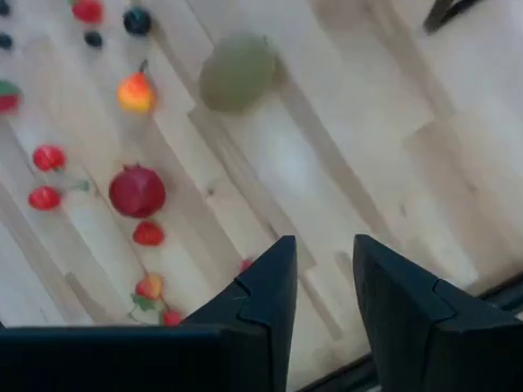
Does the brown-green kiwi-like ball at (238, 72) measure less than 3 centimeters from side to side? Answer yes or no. no
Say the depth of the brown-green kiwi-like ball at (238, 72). 27.3 centimeters
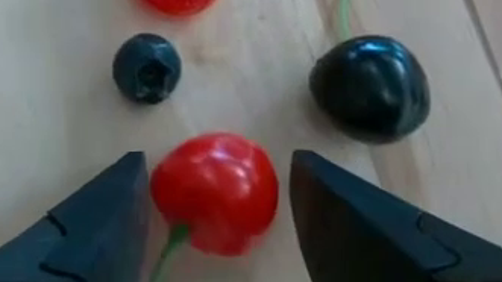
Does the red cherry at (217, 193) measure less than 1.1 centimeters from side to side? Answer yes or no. no
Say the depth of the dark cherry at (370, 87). 10.4 centimeters
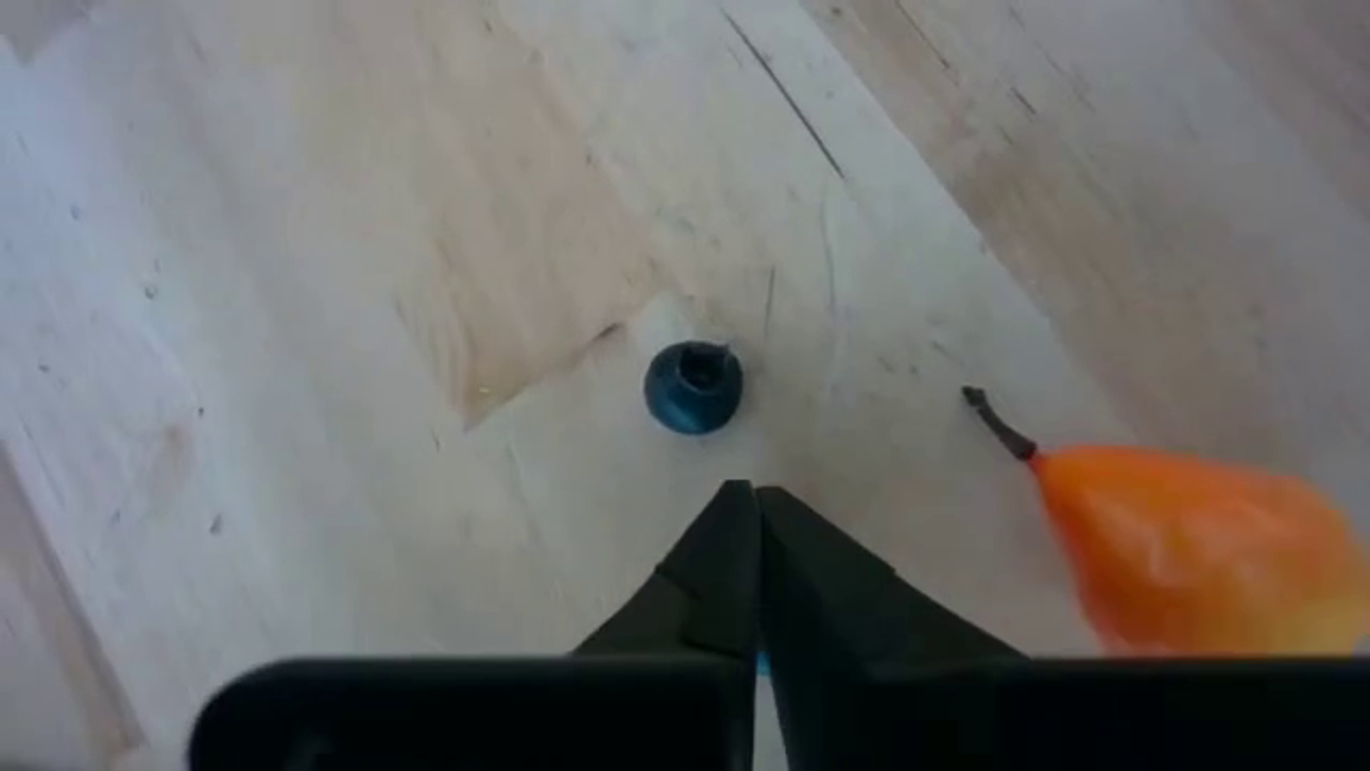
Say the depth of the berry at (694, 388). 10.8 centimeters
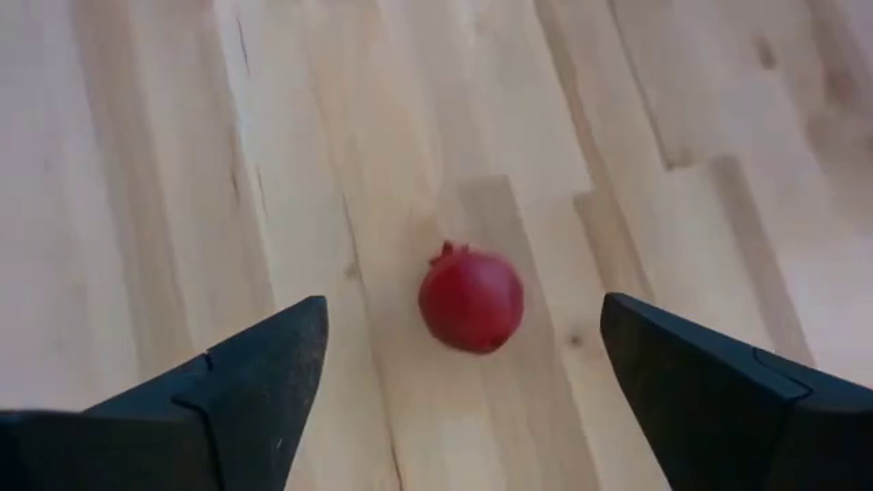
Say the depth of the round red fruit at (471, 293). 18.8 centimeters
